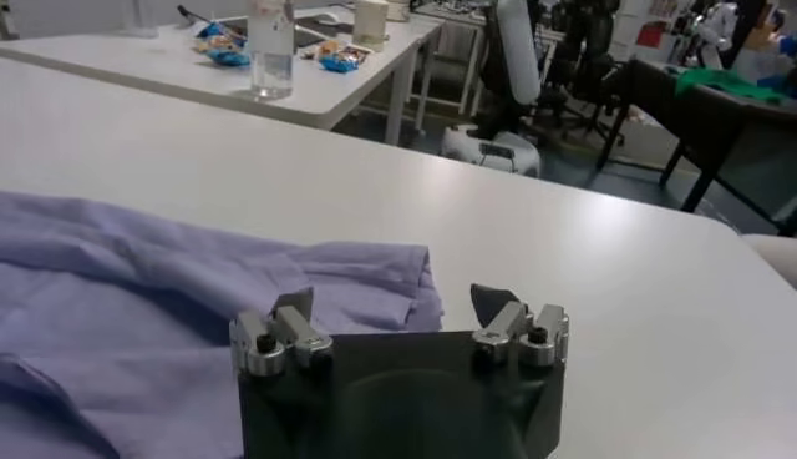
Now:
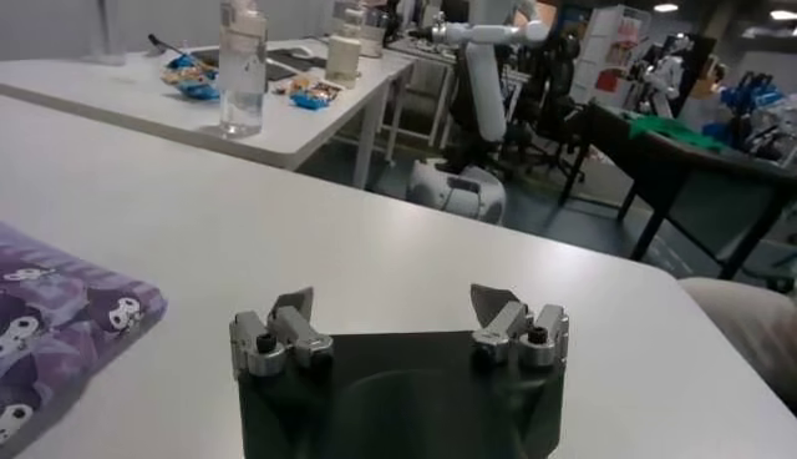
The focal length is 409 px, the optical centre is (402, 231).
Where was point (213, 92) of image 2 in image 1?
[243, 59]
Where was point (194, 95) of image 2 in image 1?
[225, 62]
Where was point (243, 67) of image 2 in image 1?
[271, 26]
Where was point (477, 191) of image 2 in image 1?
[511, 157]
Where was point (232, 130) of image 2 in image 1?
[263, 93]
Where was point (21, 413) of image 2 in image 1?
moved
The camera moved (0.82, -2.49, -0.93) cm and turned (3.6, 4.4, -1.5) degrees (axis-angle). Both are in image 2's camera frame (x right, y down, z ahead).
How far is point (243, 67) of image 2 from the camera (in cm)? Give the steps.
In image 1: (271, 26)
Lens distortion: small
Corrected for the turn = (271, 26) rotated by (-3.6, -4.4, 1.5) degrees = (245, 48)
Shift in y = 48 - 67 = -19 px
Pixels from centre = 48 - 231 = -183 px
Depth = (focal length · move down - pixels from centre · move ahead) / shift = (409 · (-2.49) - (-183) · (-0.93)) / (-19) = (-1018.41 - 170.19) / (-19) = -1188.6 / (-19) = 62.6 cm
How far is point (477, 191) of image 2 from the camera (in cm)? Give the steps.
In image 1: (511, 157)
Lens distortion: small
Corrected for the turn = (511, 157) rotated by (-3.6, -4.4, 1.5) degrees = (479, 187)
Shift in y = 187 - 191 = -4 px, too small to triangulate
Depth ≈ 223.8 cm
